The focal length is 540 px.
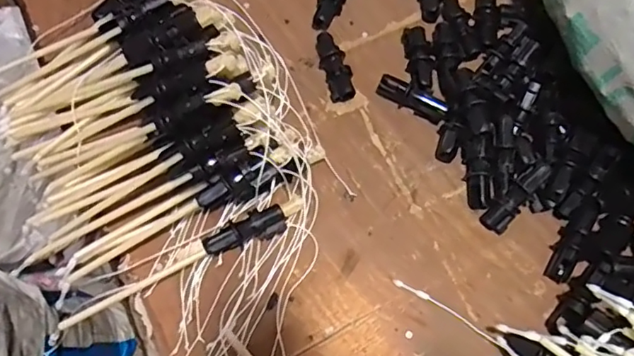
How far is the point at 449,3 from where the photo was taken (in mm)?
530

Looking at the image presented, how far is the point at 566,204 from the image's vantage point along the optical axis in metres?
0.446

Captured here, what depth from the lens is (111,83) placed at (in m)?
0.448

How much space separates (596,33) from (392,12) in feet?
0.666

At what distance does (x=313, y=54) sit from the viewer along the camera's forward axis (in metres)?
0.521

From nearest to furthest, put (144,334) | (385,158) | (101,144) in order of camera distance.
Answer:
(144,334), (101,144), (385,158)

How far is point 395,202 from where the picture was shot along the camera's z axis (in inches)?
18.29

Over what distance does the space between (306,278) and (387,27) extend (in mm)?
267

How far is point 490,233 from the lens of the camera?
0.453 metres

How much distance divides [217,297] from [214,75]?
0.171 m

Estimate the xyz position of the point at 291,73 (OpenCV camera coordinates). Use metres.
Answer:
(-0.024, -0.099, 0.512)

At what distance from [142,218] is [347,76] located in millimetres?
219

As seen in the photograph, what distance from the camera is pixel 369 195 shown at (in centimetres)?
46.5

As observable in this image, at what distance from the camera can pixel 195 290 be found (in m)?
0.420

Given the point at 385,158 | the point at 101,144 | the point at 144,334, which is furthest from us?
the point at 385,158

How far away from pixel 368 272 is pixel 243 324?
107 mm

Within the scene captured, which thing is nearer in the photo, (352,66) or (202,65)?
(202,65)

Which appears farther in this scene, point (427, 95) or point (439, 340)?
point (427, 95)

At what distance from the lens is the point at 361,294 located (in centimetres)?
42.8

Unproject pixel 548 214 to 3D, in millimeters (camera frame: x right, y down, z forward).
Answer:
(199, 32, 459)

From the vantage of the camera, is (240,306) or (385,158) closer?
(240,306)

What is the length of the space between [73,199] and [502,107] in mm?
365

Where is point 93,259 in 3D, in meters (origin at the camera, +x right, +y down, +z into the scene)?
(-0.171, 0.062, 0.416)
